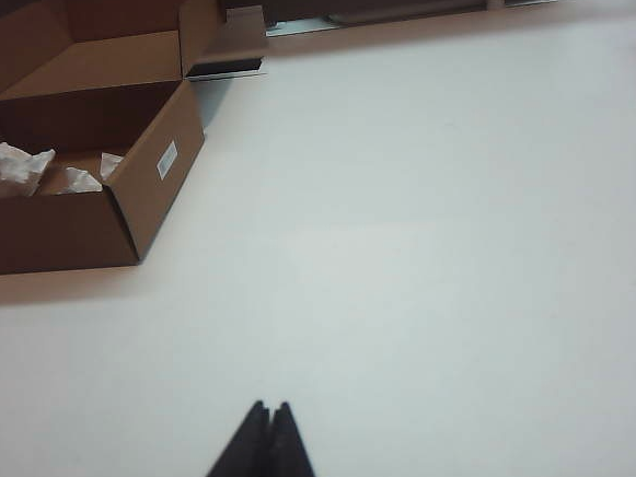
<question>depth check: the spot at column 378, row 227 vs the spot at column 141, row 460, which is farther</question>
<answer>the spot at column 378, row 227</answer>
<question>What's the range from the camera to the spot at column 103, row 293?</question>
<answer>32.0 cm</answer>
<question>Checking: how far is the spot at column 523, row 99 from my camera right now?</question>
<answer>47.1 cm</answer>
